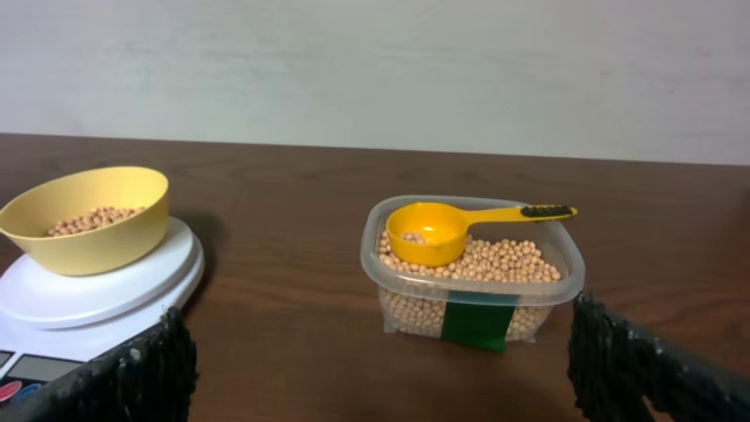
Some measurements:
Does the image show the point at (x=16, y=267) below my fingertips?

no

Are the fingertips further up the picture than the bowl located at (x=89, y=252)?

no

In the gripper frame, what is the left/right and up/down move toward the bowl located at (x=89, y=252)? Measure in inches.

left: 8.2 / down: 2.8

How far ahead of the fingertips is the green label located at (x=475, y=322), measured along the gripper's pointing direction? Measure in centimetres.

14.2

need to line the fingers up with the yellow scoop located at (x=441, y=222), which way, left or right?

right

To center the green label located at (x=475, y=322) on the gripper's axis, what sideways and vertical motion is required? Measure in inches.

right: 2.9 / down: 4.5

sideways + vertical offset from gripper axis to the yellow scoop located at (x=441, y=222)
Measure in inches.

right: 2.3 / down: 2.9

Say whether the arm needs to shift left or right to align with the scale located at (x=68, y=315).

left

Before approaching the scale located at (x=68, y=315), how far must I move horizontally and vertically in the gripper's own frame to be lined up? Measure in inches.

left: 8.4 / down: 4.2

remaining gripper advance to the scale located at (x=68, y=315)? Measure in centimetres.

13.6

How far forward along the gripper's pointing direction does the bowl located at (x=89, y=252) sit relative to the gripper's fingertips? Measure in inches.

6.5

